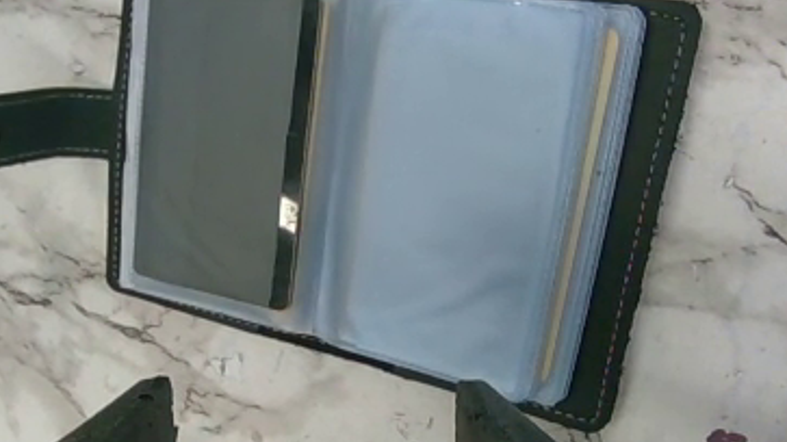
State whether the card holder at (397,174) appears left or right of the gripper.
right
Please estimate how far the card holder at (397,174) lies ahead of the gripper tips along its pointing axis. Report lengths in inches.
3 inches
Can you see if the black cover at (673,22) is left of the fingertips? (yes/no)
no
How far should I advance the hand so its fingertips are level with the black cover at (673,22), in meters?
0.09 meters
